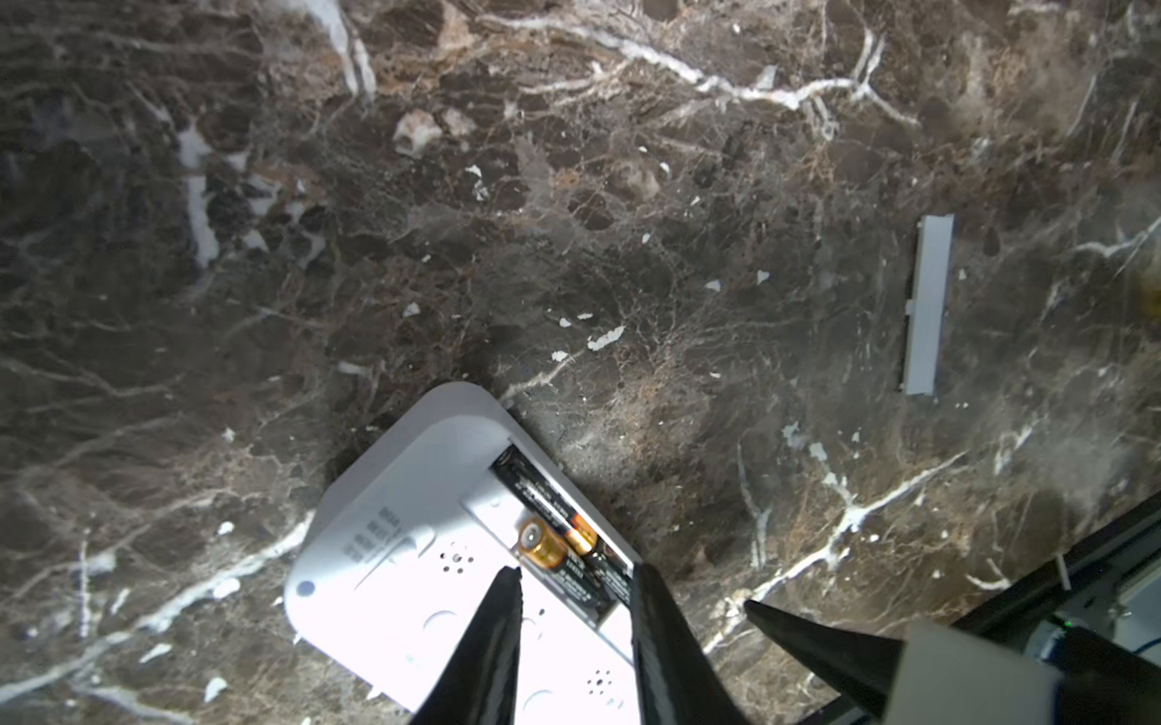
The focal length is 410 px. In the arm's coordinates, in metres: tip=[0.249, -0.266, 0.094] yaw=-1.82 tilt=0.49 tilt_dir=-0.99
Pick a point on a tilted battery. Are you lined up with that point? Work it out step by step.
Tilted battery: at (542, 545)
Spot straight below the gripper: (534, 517)
Gap right in the picture ~ 0.002 m
Gap up in the picture ~ -0.008 m
Picture right, in the arm's axes = (cos(yaw), sin(yaw)) = (cos(-1.82), sin(-1.82)) = (-0.247, -0.969)
Picture up, in the arm's axes = (-sin(yaw), cos(yaw)) = (0.969, -0.247)
Move = gap right * picture right + gap up * picture up = 0.002 * (-0.247, -0.969) + (-0.008) * (0.969, -0.247) = (-0.008, 0.000) m
Goal = tip + move = (0.249, -0.266) + (-0.008, 0.000) = (0.241, -0.266) m
Length of the move = sqrt((-0.008)**2 + 0.000**2) = 0.008 m
Lined up (within 0.02 m)? 0.008 < 0.02, so yes
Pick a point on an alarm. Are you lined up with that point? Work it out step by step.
Alarm: at (377, 565)
Spot straight below the gripper: (534, 517)
Gap right in the picture ~ -0.044 m
Gap up in the picture ~ -0.006 m
Picture right, in the arm's axes = (cos(yaw), sin(yaw)) = (cos(-1.82), sin(-1.82)) = (-0.247, -0.969)
Picture up, in the arm's axes = (-sin(yaw), cos(yaw)) = (0.969, -0.247)
Move = gap right * picture right + gap up * picture up = -0.044 * (-0.247, -0.969) + (-0.006) * (0.969, -0.247) = (0.005, 0.044) m
Goal = tip + move = (0.249, -0.266) + (0.005, 0.044) = (0.254, -0.222) m
Length of the move = sqrt(0.005**2 + 0.044**2) = 0.044 m
Lined up (within 0.02 m)? 0.044 >= 0.02, so no
